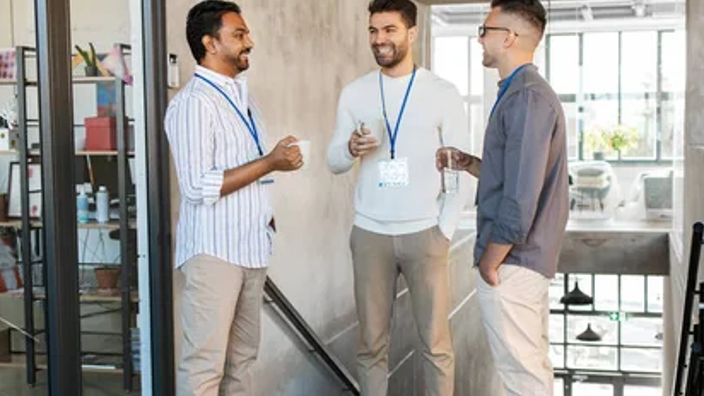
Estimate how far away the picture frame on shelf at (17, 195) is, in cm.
310.4
